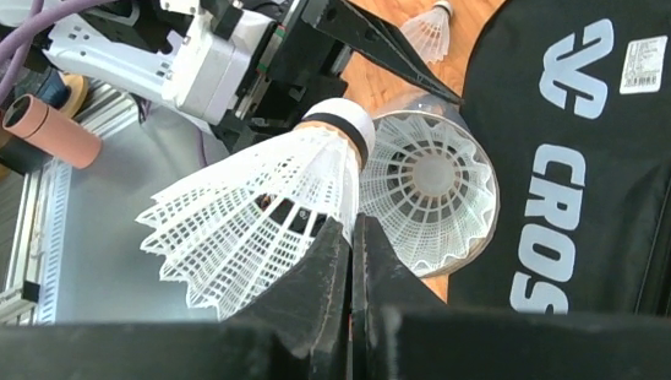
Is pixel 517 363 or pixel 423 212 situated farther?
pixel 423 212

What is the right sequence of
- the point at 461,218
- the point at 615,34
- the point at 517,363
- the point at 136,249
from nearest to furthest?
the point at 517,363, the point at 461,218, the point at 615,34, the point at 136,249

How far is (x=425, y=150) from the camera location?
0.693ft

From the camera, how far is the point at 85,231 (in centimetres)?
82.4

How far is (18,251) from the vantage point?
0.881m

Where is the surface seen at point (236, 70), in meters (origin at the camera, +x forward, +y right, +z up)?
(0.259, -0.048, 0.059)

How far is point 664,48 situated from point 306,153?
18.34 inches

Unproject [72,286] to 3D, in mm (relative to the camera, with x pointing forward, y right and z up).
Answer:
(775, -379, -138)

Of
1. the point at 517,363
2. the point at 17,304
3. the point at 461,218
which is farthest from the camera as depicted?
the point at 17,304

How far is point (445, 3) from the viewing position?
0.630 meters

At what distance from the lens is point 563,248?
1.493 feet

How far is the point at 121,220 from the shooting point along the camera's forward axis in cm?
79.0

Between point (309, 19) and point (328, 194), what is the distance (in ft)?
0.563

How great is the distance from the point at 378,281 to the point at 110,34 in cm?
37.3

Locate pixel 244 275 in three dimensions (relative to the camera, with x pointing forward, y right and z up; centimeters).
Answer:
(14.7, -2.5, -2.3)

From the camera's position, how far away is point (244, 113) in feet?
1.045

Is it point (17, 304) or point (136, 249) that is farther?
point (17, 304)

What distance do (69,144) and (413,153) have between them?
793mm

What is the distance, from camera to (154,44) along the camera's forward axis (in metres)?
0.384

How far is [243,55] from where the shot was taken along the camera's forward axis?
0.258m

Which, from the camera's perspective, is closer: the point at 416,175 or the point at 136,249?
the point at 416,175

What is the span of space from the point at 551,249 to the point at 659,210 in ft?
0.300

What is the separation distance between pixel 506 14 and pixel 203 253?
0.543 metres
